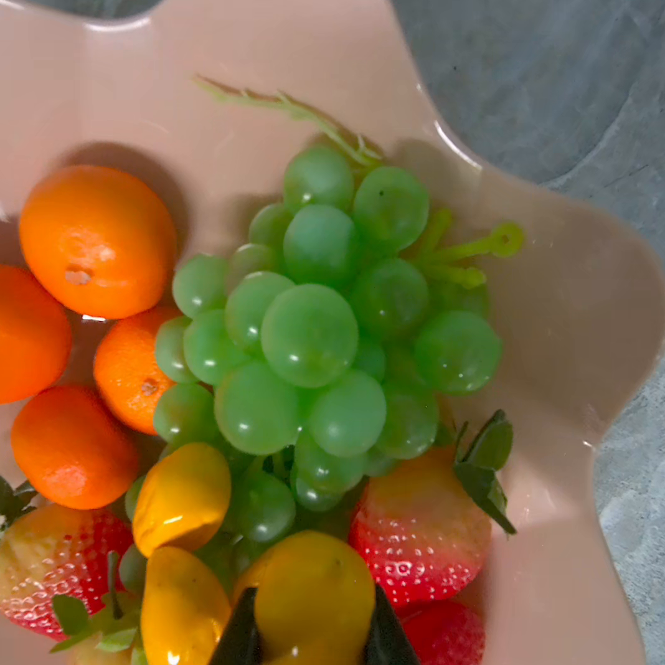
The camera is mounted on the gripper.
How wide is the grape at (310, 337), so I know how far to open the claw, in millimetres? Approx. 19 millimetres
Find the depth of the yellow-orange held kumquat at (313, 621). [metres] Approx. 0.078 metres
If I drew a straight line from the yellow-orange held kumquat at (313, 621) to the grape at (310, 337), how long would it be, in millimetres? Approx. 50 millimetres
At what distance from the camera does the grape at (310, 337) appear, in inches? Approx. 3.0 inches
